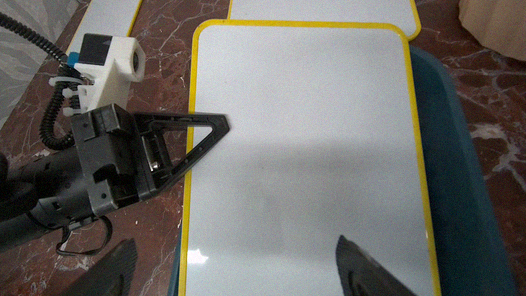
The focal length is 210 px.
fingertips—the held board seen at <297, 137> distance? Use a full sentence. The held board seen at <297, 137> sits 4.8 inches from the gripper's fingertips.
